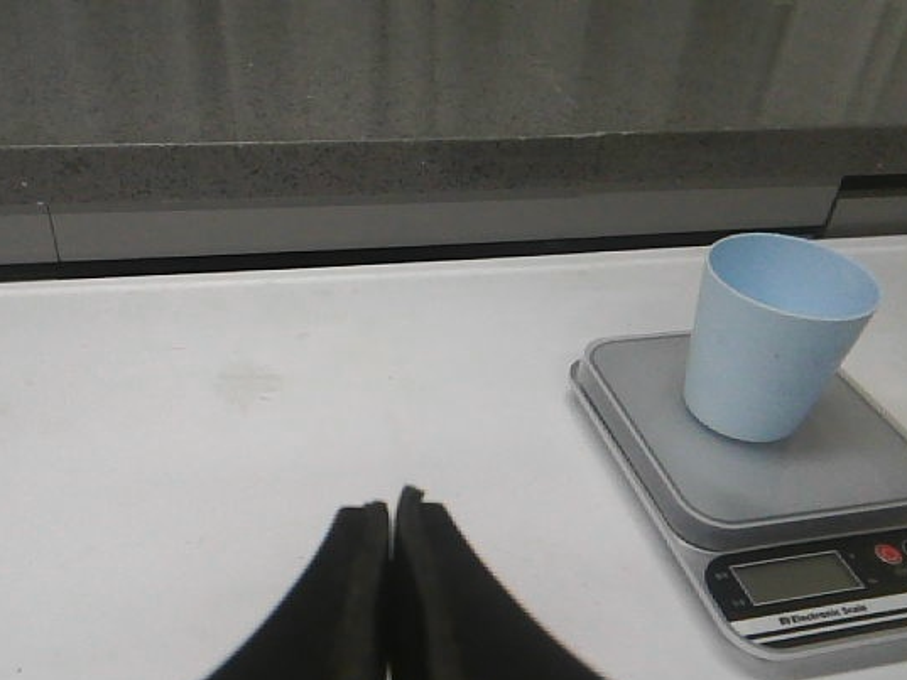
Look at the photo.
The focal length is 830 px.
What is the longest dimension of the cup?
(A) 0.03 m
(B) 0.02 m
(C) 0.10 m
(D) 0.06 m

(C) 0.10 m

